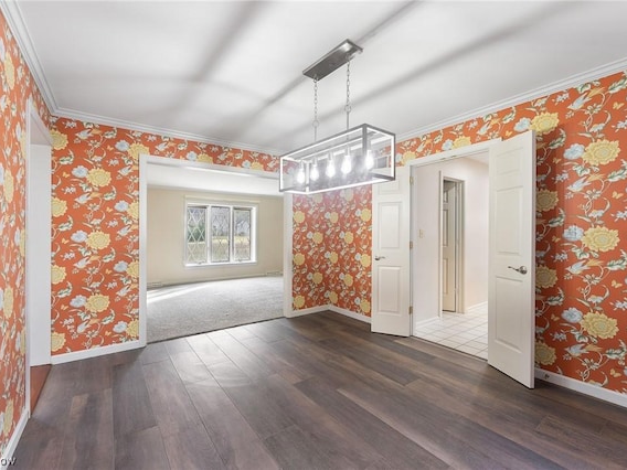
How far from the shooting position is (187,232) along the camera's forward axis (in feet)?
25.0

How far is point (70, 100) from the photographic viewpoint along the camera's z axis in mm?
2698

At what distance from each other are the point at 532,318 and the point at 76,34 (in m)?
3.81

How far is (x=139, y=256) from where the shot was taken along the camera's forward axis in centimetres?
332

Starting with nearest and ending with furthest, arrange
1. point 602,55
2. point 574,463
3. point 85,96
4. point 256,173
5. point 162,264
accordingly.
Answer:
point 574,463 → point 602,55 → point 85,96 → point 256,173 → point 162,264

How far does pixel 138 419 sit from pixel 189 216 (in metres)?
6.29

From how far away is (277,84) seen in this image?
243 cm

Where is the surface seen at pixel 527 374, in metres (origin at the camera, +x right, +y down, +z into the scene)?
(1.74, 1.14, 2.44)

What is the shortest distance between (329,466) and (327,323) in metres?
2.52

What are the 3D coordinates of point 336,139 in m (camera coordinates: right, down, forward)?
(0.16, -0.68, 2.11)

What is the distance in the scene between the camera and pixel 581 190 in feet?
7.84

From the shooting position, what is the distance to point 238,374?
2.64 meters

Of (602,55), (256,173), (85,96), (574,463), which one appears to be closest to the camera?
(574,463)

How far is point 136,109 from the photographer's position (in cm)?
290

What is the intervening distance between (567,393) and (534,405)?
0.43 metres

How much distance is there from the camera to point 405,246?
3641mm

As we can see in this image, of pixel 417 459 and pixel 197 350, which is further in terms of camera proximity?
pixel 197 350

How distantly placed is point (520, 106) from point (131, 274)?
14.0 feet

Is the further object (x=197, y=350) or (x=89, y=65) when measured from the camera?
(x=197, y=350)

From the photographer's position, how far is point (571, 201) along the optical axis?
2440 mm

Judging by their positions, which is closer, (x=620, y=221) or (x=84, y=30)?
(x=84, y=30)

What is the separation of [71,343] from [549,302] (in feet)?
14.7

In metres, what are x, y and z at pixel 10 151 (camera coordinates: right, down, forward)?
(-1.75, -0.48, 1.70)
